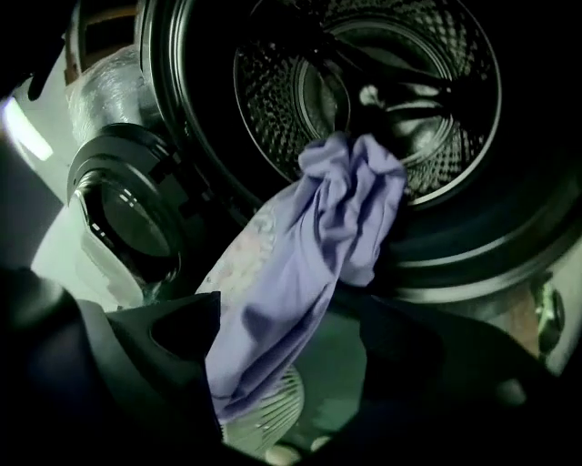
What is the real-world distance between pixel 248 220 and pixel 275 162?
0.414 ft

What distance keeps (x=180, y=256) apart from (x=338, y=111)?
60.8 cm

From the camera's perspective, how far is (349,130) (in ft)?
1.269

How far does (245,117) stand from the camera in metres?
0.195

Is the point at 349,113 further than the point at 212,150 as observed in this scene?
Yes

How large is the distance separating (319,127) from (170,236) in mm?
596

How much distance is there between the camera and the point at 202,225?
0.228 meters

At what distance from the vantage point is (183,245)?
23.6 cm

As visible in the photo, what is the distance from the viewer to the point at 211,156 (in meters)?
0.171

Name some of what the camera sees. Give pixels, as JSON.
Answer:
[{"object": "hanging cloth", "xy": [301, 263]}]

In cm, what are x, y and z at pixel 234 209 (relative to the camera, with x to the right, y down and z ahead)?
(-10.6, -4.1, 25.4)

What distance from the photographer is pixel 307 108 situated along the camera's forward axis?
41.9 centimetres

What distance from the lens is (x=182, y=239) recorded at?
0.751ft

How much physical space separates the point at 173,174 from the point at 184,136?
6.4 cm

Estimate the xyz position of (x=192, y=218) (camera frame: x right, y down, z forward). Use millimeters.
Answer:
(-172, -21, 215)

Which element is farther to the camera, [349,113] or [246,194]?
[349,113]

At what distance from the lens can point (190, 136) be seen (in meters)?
0.156
